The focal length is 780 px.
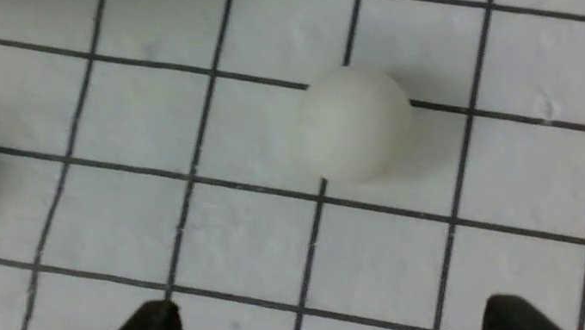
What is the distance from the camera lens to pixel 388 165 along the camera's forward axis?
0.257 metres

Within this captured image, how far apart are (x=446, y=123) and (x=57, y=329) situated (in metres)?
0.156

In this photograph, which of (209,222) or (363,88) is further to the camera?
(209,222)

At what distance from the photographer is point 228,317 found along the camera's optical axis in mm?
275

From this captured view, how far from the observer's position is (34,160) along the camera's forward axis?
0.289 meters

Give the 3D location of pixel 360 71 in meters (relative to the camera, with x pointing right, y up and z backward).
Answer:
(0.022, 0.031, -0.258)

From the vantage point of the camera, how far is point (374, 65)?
0.282 m

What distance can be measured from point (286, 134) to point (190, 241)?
51 millimetres

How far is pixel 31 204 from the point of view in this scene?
0.941 feet

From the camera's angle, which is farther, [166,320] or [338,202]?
[338,202]

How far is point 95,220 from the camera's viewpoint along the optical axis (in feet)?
0.930

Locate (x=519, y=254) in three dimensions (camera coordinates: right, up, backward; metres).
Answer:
(0.078, -0.031, -0.268)

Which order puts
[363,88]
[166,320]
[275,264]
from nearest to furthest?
[166,320] → [363,88] → [275,264]

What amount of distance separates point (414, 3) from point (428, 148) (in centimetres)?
5.4

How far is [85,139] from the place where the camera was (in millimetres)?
288

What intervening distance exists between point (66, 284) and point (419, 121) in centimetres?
13.9

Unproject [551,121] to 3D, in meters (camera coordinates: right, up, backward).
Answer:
(0.091, 0.015, -0.274)

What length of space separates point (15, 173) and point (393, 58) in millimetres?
145

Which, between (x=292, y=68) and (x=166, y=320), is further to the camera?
(x=292, y=68)

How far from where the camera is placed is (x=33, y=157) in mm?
290

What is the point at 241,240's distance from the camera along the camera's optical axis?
278 millimetres

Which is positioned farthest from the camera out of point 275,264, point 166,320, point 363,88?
point 275,264

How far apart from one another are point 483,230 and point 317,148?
67 mm
